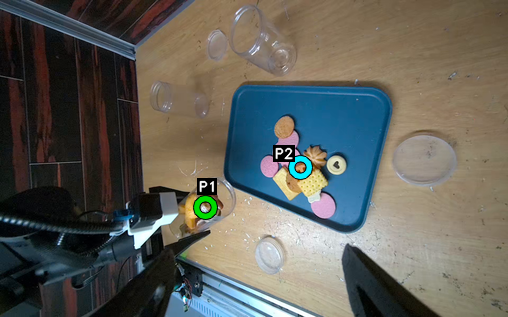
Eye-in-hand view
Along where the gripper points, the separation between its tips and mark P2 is 21.3 cm.
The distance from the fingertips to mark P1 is 18.4 cm.
